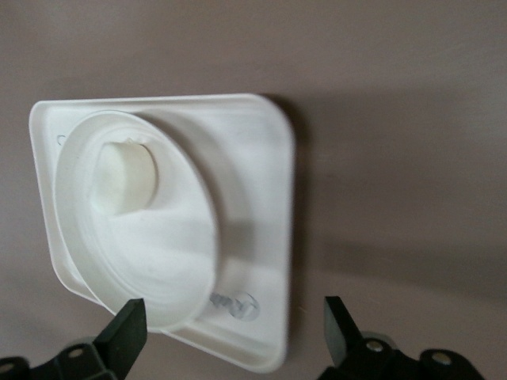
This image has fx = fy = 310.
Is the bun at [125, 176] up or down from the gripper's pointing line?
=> Shift up.
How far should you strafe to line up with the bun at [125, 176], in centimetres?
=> Approximately 9.2 cm to the left.
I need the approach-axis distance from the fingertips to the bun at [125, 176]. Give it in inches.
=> Roughly 3.5 in.
